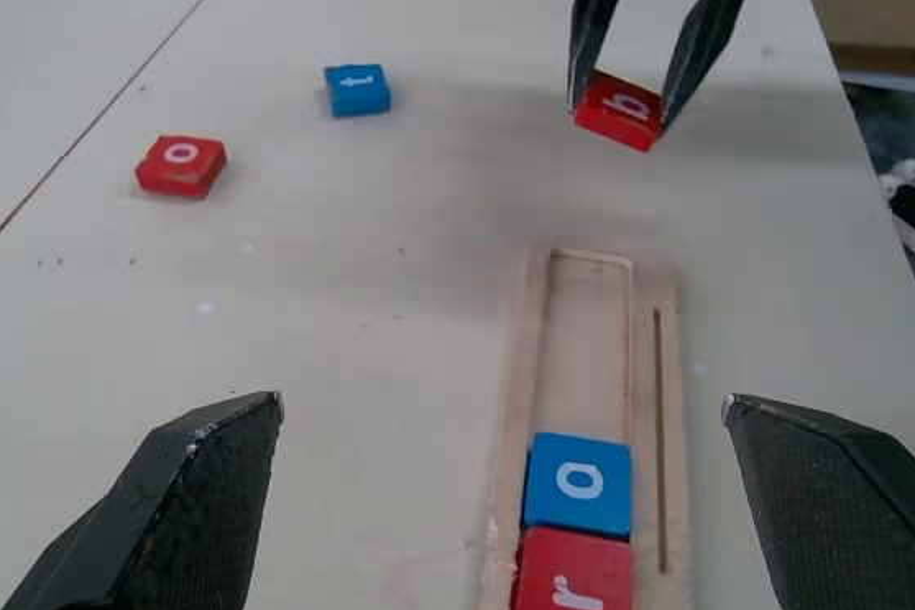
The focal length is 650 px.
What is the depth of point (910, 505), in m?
0.066
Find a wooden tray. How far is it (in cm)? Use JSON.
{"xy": [597, 367], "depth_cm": 22.8}
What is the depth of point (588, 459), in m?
0.200
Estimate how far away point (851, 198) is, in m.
0.304
